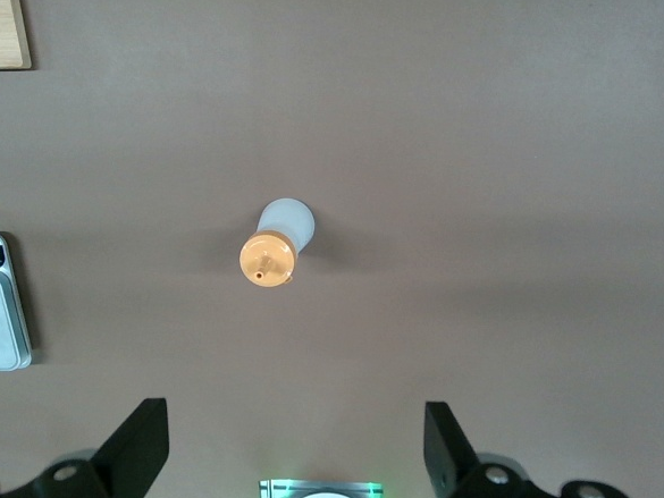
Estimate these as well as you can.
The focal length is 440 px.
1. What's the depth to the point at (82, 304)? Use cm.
61.7
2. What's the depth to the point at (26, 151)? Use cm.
55.8
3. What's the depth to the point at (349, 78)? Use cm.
52.0
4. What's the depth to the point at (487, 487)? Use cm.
10.0
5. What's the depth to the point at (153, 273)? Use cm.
60.0
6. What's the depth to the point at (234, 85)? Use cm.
52.6
